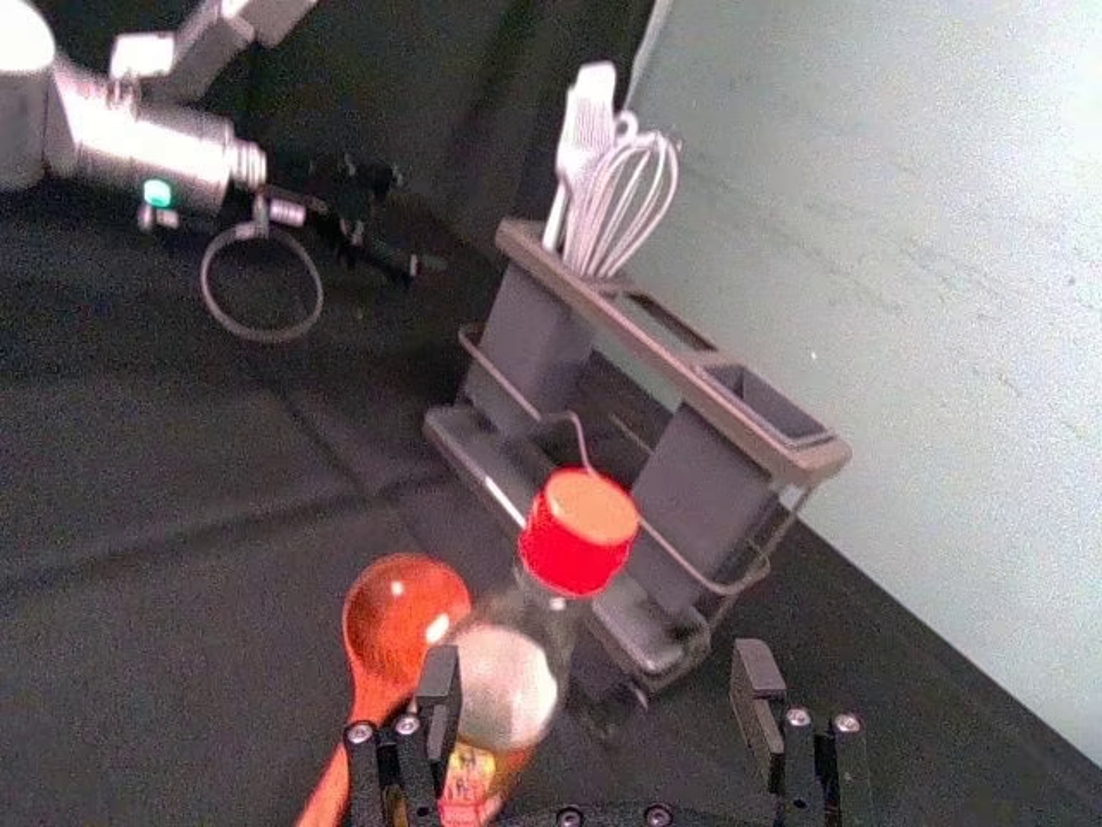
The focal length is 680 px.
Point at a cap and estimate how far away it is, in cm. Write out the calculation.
Pixel: (582, 521)
Endpoints: (552, 586), (606, 479)
Size in pixels = √((606 - 552)² + (586 - 479)²) = 120 px
Real size ≈ 3.5 cm
Depth = focal length × real size / size in pixels = 680 × 3.5 / 120 = 19.8 cm
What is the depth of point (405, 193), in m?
0.89
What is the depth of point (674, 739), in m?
0.35
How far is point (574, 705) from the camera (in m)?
0.35
